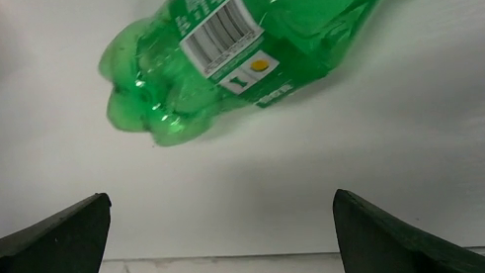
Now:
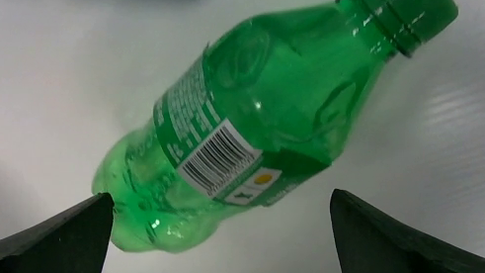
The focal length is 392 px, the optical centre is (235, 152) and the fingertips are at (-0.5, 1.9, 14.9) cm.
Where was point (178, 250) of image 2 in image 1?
[170, 143]
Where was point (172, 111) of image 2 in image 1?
out of view
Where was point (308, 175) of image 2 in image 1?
[304, 80]
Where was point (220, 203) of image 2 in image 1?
[215, 86]
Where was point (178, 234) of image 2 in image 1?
[171, 121]
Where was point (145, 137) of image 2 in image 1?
[157, 16]
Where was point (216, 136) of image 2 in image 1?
[224, 9]
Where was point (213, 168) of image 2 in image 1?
[214, 42]
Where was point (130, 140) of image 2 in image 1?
[144, 22]
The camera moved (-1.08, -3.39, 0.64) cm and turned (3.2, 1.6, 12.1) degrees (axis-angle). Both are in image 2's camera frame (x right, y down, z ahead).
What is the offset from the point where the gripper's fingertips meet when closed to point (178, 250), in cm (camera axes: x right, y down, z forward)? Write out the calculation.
Match in image 1: (170, 143)
Lens distortion: small
Corrected for the turn = (170, 143) rotated by (-3.2, -1.6, -12.1) degrees = (161, 180)
Disparity in y = 180 - 250 = -70 px
Pixels from centre = 180 - 152 = 28 px
Depth = (focal length * move down - pixels from centre * move ahead) / disparity = (392 * (-3.39) - 28 * 0.64) / (-70) = (-1328.88 - 17.92) / (-70) = -1346.8 / (-70) = 19.2 cm
Right of the camera = (x - centre x) * depth / focal length = (178 - 235) * 19.2 / 392 = -2.8 cm
Down from the camera = (y - centre y) * depth / focal length = (250 - 152) * 19.2 / 392 = 4.8 cm
Offset = (right, down, depth) - fingertips = (-2.8, 4.8, 19.2) - (-0.5, 1.9, 14.9) = (-2.3, 2.9, 4.3) cm
Between the fingers? no
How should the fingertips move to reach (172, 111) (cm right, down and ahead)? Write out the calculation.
Match in image 1: out of view, so can't triangulate
Estimated depth ~ 14.3 cm
Right of the camera = (x - centre x) * depth / focal length = (172 - 235) * 14.3 / 392 = -2.3 cm
Down from the camera = (y - centre y) * depth / focal length = (111 - 152) * 14.3 / 392 = -1.5 cm
Offset = (right, down, depth) - fingertips = (-2.3, -1.5, 14.3) - (-0.5, 1.9, 14.9) = (-1.8, -3.4, -0.6) cm
Between the fingers? no
